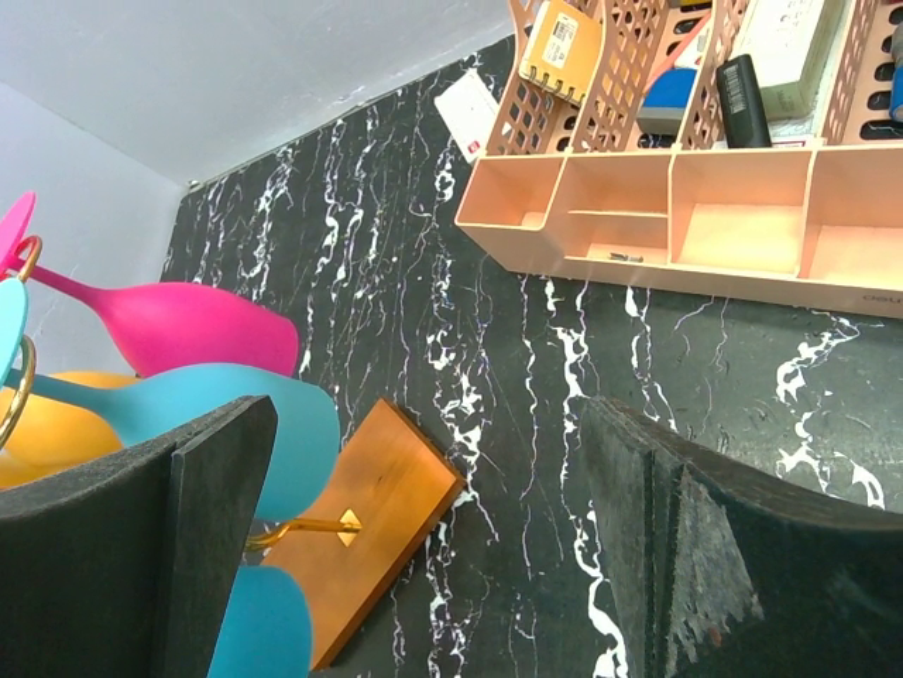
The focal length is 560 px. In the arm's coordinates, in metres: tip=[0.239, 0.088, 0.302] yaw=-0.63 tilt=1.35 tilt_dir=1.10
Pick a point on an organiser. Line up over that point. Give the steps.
Organiser: pixel (572, 197)
Where the gripper would land: (679, 512)
Gap right in the image ~ -0.023 m
Gap up in the image ~ 0.225 m
Image right, in the arm's axes = (cos(yaw), sin(yaw)) = (cos(-0.63), sin(-0.63)) = (0.808, -0.589)
Image up, in the arm's axes = (-sin(yaw), cos(yaw)) = (0.589, 0.808)
Move = gap right * image right + gap up * image up = -0.023 * (0.808, -0.589) + 0.225 * (0.589, 0.808) = (0.114, 0.195) m
New position = tip + move = (0.239, 0.088) + (0.114, 0.195) = (0.353, 0.283) m
Distance to move = sqrt(0.114**2 + 0.195**2) = 0.226 m
Lined up before the move (within 0.02 m)? 0.226 >= 0.02, so no
